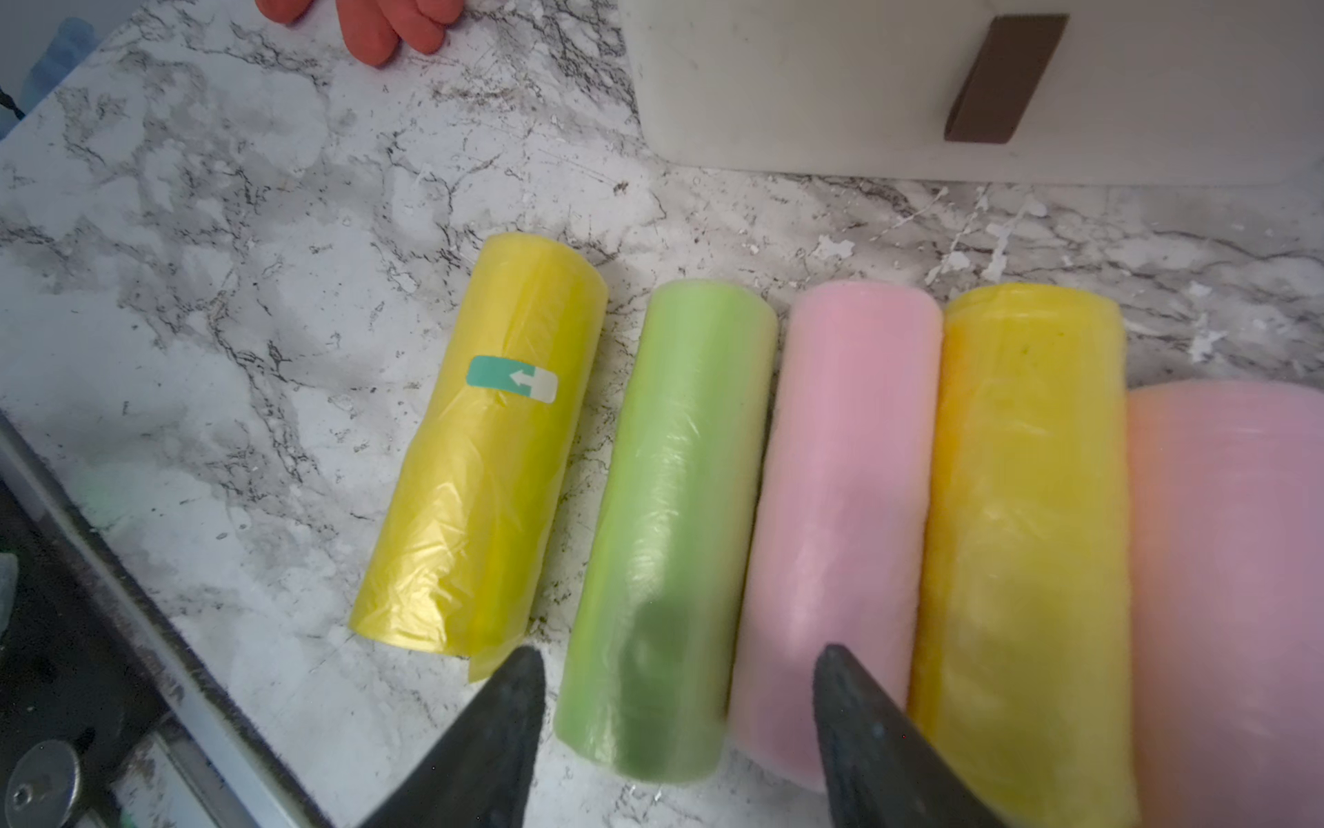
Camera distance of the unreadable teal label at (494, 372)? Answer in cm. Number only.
14.7
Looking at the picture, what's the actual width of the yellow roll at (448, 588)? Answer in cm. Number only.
4.7
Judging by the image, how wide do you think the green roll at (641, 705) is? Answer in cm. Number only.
4.5
